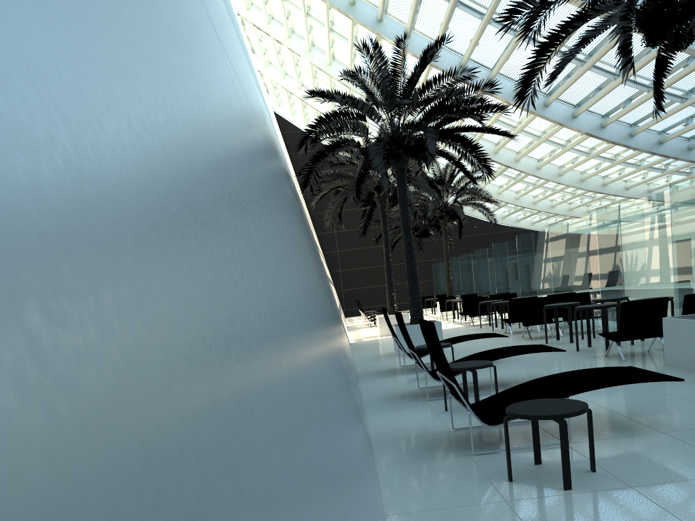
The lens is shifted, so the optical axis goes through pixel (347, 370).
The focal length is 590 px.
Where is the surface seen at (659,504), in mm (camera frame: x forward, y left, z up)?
(3548, -1870, -803)

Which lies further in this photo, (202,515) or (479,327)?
(479,327)

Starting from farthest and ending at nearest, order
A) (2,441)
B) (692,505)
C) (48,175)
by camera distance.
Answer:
(692,505), (48,175), (2,441)

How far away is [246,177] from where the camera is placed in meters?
2.37

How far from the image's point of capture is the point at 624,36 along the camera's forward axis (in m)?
6.11

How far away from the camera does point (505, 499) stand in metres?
3.91

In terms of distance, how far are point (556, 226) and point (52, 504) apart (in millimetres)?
16413

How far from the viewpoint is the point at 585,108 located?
57.7ft

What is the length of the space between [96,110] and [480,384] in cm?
786

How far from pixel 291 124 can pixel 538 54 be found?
30.9 m

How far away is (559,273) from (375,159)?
6.52m

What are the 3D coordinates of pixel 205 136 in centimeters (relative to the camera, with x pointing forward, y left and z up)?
(157, 38, 62)

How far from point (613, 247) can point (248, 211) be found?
1237cm

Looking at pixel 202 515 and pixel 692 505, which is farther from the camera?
pixel 692 505

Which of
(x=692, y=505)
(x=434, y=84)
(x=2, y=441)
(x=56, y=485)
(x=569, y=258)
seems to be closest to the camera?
(x=2, y=441)

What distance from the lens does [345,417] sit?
3.30 meters

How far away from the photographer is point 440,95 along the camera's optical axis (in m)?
11.6

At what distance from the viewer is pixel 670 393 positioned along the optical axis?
6403mm

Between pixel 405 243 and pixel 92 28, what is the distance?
12645 mm

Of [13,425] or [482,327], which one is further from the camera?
[482,327]

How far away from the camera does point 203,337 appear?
826 mm

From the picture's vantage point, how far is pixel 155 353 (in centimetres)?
61

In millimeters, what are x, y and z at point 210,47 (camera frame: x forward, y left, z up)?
(2809, 652, 1533)
